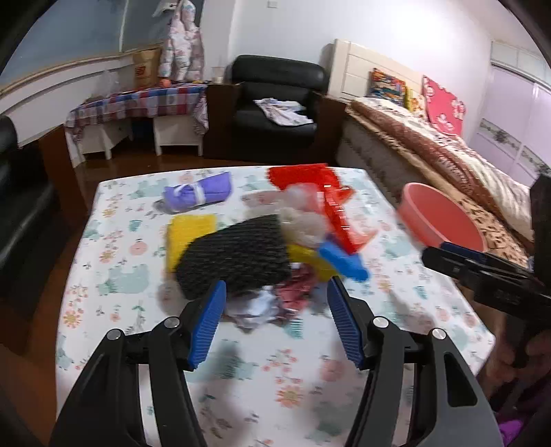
- Does the spot at pixel [214, 69] appear closer to the camera than the spot at pixel [290, 198] in this picture?
A) No B) Yes
- A) No
- How far away does the spot at pixel [233, 400] sit from the point where this was shot?
A) 12.0cm B) 85.5cm C) 44.5cm D) 23.1cm
- A) 12.0cm
- How much is the distance from the spot at pixel [198, 222] to the spot at pixel [233, 400]?
A) 19.3cm B) 9.2cm
- A) 19.3cm
- How far from the spot at pixel [214, 69] is the spot at pixel [289, 52]?
A) 84.6cm B) 25.5cm C) 46.4cm
- A) 84.6cm
- Can you tell how far the spot at pixel [249, 350] is from the camera?
A) 3.3cm B) 7.2cm C) 15.6cm
- C) 15.6cm
- Tell me how far into the scene the spot at pixel [289, 52] sits, measured from the camera.
A) 40.0cm B) 141.8cm C) 267.0cm D) 75.4cm
- B) 141.8cm
